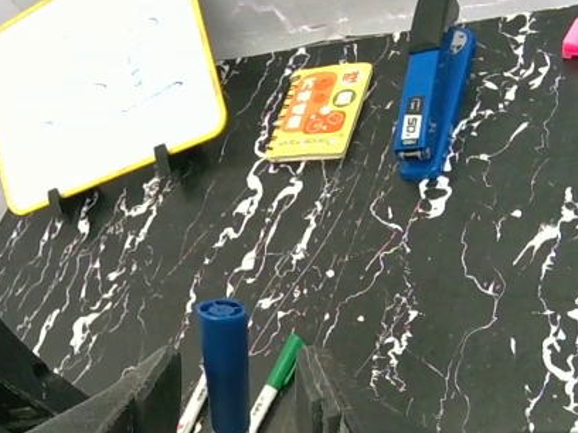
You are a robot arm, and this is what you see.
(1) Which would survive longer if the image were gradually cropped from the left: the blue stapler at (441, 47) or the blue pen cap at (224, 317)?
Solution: the blue stapler
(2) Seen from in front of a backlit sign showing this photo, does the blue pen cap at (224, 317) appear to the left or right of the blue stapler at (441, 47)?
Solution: left
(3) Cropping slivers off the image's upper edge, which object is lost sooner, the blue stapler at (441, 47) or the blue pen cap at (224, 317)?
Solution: the blue stapler
